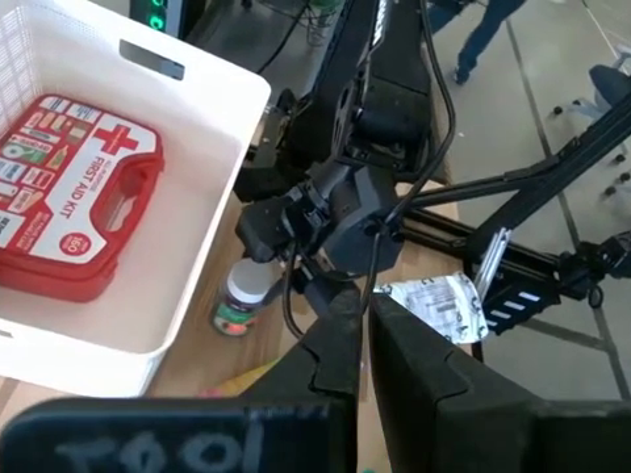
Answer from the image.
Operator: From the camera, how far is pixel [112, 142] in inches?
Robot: 21.7
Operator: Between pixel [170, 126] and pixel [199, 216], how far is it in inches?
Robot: 5.1
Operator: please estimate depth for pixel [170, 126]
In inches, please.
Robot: 23.4
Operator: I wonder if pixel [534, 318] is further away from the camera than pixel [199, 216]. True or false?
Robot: True.
